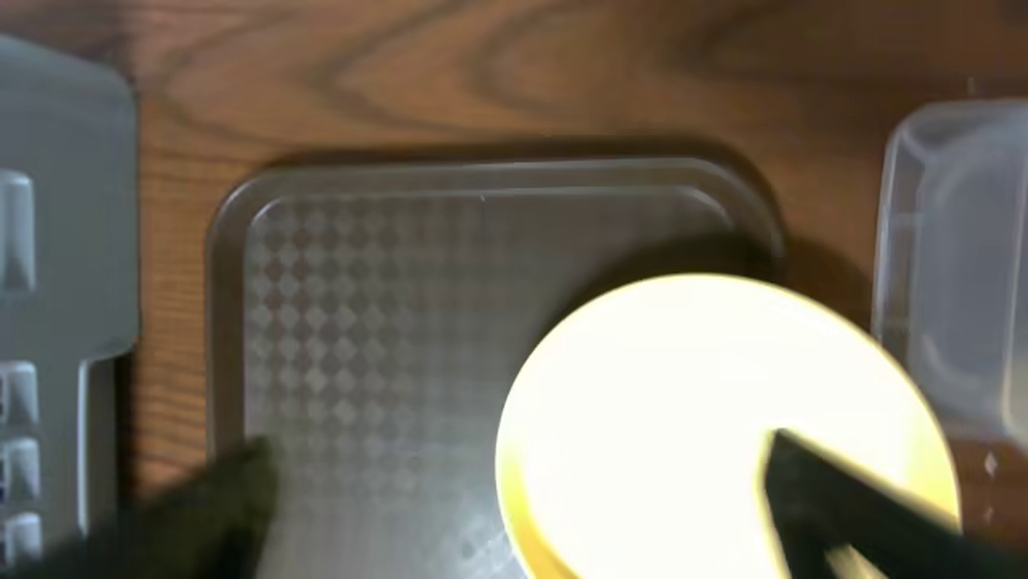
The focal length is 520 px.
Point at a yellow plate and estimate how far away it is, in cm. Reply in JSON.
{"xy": [697, 361], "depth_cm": 24.8}
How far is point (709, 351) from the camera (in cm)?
24.5
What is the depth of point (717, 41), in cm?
24.8
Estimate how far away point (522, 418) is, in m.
0.26
